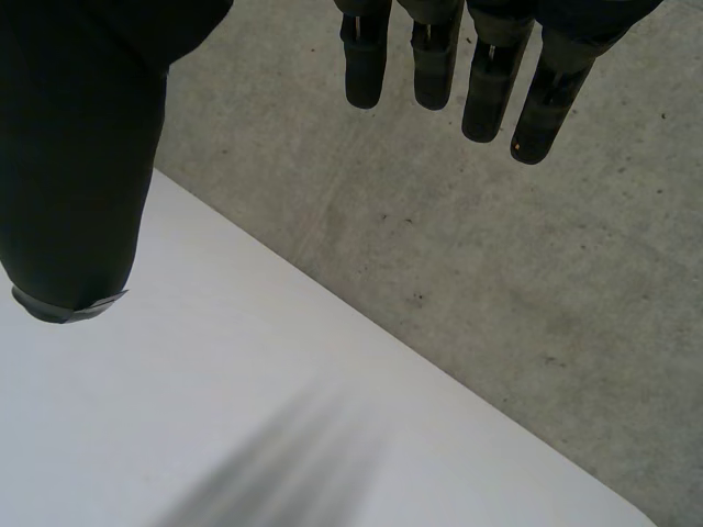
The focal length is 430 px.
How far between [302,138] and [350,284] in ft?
0.823

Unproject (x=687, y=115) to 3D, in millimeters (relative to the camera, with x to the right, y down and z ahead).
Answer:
(412, -175, 520)

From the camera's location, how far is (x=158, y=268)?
0.503 metres

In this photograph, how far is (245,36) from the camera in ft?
2.365

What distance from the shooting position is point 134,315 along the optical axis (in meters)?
0.406

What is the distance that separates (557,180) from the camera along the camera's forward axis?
57.9 cm

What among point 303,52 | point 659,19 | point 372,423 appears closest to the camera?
point 372,423

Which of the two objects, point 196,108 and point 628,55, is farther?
point 196,108

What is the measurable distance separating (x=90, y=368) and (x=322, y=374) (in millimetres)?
232

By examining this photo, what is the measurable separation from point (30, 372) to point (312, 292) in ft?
1.353

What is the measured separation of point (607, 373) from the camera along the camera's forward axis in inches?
23.01

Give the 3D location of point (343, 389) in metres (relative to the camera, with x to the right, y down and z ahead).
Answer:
(-0.005, 0.142, 0.476)

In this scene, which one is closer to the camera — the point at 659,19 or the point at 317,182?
the point at 659,19

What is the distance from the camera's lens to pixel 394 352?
2.070ft

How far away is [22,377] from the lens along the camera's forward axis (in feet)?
0.955

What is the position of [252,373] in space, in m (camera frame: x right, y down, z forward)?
(-0.092, 0.110, 0.417)

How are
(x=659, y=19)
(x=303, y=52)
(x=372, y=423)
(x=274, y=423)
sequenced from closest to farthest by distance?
(x=274, y=423)
(x=372, y=423)
(x=659, y=19)
(x=303, y=52)

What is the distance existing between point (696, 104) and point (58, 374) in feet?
2.339

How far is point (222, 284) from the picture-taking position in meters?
0.546

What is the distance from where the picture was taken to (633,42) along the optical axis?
0.531m

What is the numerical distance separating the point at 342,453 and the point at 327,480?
3.8cm

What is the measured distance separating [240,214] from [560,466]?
626mm

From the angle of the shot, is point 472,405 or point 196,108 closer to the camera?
point 472,405
